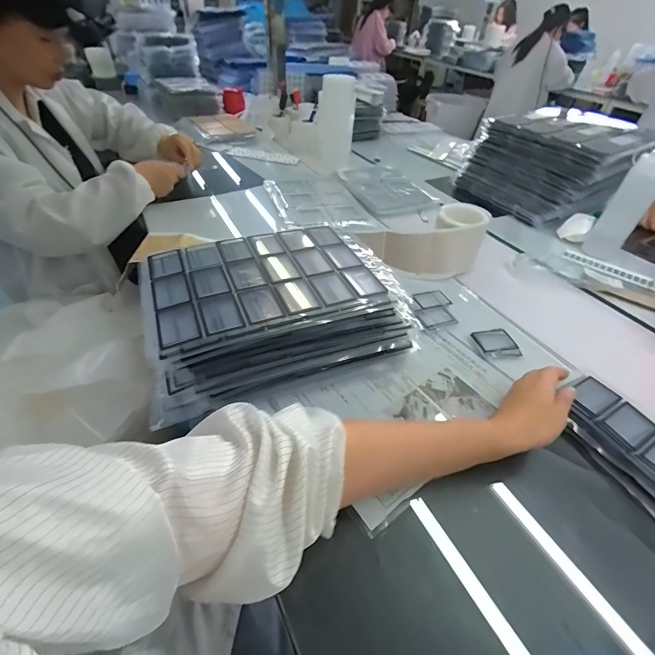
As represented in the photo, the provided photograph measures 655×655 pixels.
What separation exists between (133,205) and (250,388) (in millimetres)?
596

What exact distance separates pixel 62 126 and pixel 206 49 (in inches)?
56.09

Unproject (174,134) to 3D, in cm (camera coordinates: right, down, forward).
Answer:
(-39.1, -49.5, 86.6)

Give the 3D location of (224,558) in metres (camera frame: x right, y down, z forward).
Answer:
(-0.073, 0.164, 0.240)

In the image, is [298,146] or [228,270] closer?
[228,270]

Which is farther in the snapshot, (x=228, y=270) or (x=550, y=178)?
(x=550, y=178)

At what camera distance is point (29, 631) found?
143mm

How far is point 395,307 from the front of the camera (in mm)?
443

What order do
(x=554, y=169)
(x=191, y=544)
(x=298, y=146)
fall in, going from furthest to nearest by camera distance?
(x=298, y=146)
(x=554, y=169)
(x=191, y=544)

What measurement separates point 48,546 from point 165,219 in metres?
0.83

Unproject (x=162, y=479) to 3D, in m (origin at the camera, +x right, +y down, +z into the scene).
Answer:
(-0.103, 0.095, 0.210)

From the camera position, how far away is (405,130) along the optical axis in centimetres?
136.8

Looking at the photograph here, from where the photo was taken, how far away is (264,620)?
15.91 inches

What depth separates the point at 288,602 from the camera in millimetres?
332

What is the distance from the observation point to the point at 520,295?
0.70 meters

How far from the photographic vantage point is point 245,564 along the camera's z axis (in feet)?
0.78

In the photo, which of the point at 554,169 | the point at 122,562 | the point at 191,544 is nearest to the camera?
the point at 122,562

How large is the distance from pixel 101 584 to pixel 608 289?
2.778ft

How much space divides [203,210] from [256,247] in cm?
51.3

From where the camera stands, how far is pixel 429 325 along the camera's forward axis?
556 mm

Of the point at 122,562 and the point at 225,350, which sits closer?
the point at 122,562

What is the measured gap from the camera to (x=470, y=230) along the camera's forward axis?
61.5cm

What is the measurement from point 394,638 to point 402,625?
0.01 meters
